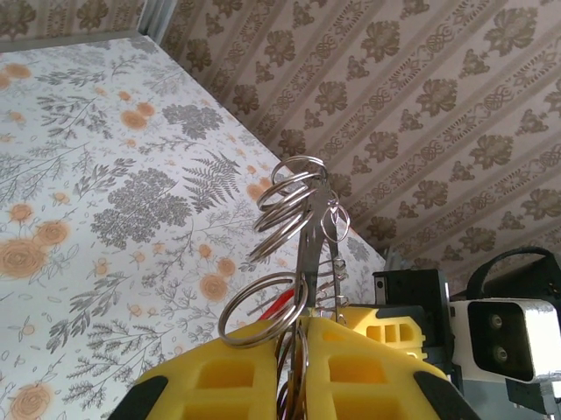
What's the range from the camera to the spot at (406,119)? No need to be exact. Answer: The depth is 25 inches.
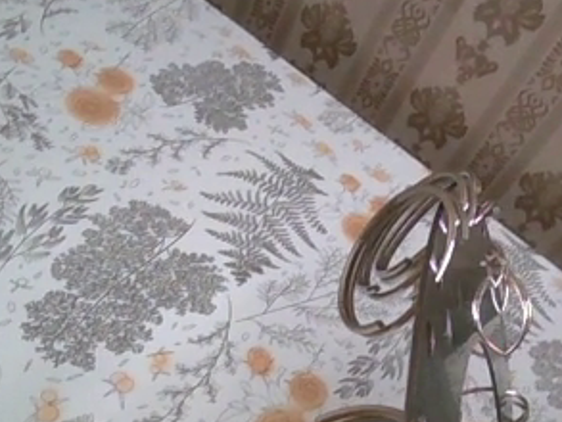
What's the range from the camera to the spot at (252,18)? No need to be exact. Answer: The depth is 33 inches.
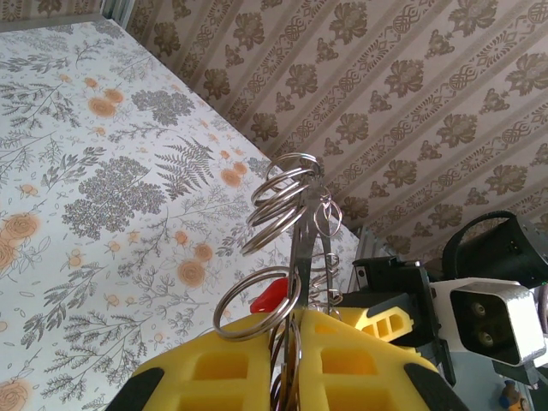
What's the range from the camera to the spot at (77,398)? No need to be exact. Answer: The depth is 12 inches.
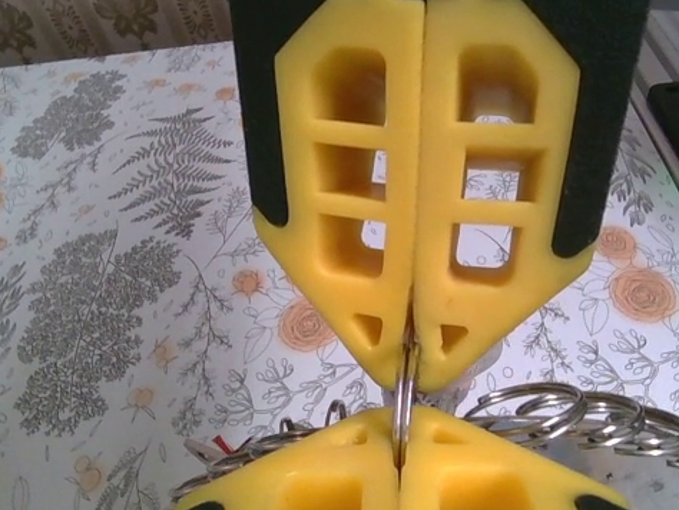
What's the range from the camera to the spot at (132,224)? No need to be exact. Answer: The depth is 17 inches.
